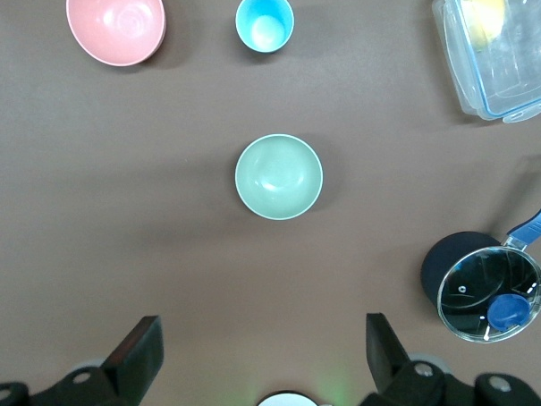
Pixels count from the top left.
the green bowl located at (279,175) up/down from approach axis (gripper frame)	up 0.040m
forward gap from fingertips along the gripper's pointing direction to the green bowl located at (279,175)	0.418m
